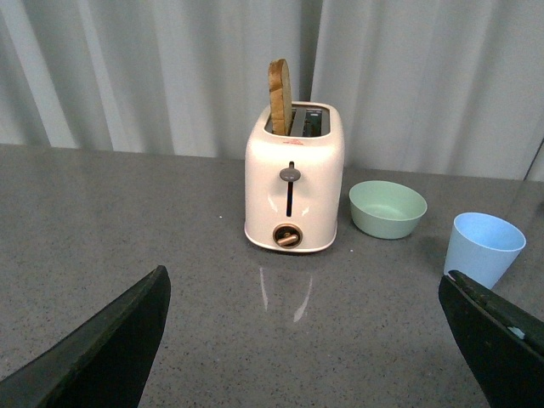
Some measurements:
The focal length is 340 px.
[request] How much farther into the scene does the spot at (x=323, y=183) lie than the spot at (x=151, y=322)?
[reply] about 32.2 cm
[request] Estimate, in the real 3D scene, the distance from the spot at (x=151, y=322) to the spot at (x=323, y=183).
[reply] about 34.1 cm
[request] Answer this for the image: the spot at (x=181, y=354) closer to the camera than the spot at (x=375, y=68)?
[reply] yes
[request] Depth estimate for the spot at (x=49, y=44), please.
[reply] about 67.3 cm
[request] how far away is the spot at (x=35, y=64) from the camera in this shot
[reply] about 68.8 cm
